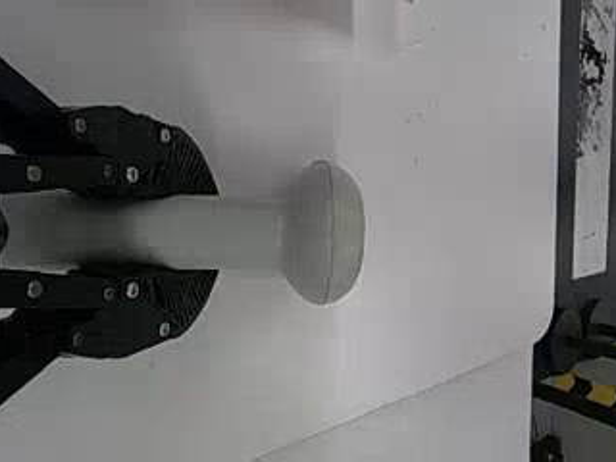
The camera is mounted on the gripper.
Calculate the distance from point (578,351) to point (578,353). (in centimetres)
I get 1.0 cm.
Compared with point (578,351), is point (518,114) closer to the camera?
Yes.
Can you measure point (174,428) to point (247,108), in centimetres?
Roughly 17.9 cm in a straight line.
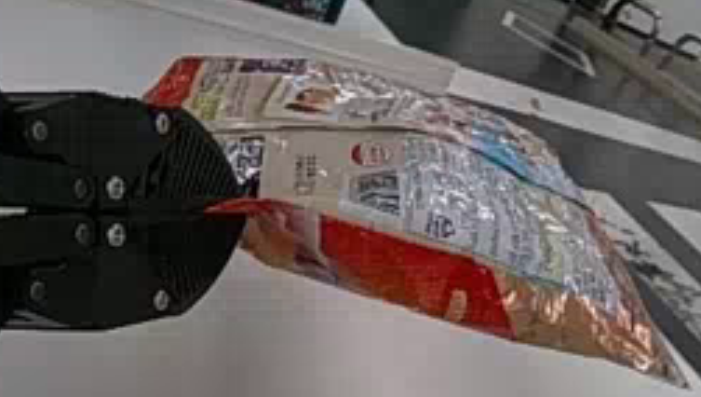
Calculate the distance from point (671,135) to point (305,23). (in centimetres)
I get 514.7 cm.
Compared with point (604,205), is point (671,135) closer to the camera?
No.
Can you measure point (604,205) to point (425,331), in centimetres?
Roughly 278.4 cm in a straight line.
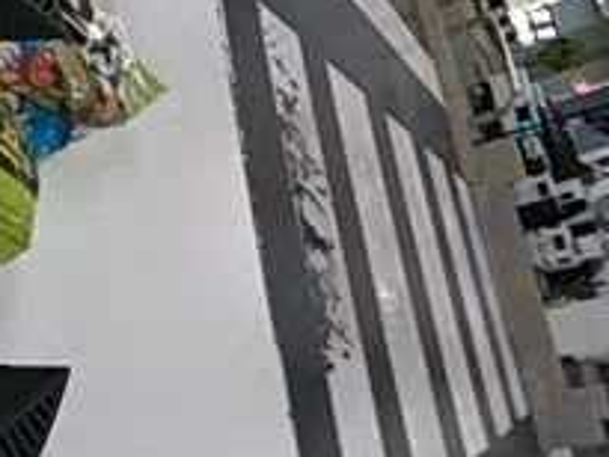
Calculate the distance from point (402,339) to point (399,241). (in centimetres)
I get 67.5 cm.
Compared with point (259,10), is point (402,339) closer to the camera?
No.
Can you measure point (349,393) to point (301,295), in centimetres?
Roughly 46.6 cm in a straight line.
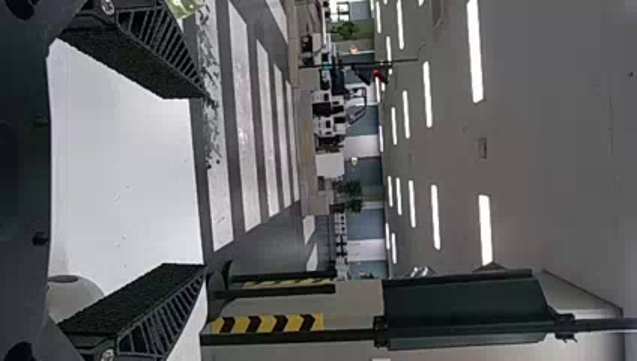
Calculate the distance from point (476,191) to point (226,260). (in centimetres)
I get 325.9 cm.
Compared with point (516,194), is point (558,233) closer to the camera?
Yes.
Can you measure point (308,214) to point (379,342), in centimetres?
Roughly 540.4 cm in a straight line.
